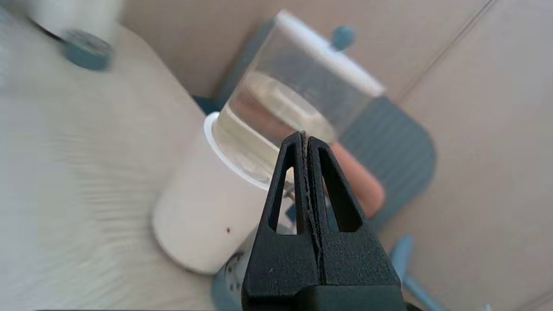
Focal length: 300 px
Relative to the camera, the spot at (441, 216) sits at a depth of 126 centimetres.
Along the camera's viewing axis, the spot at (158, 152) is 78 centimetres out.
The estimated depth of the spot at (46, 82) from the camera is 74 centimetres.
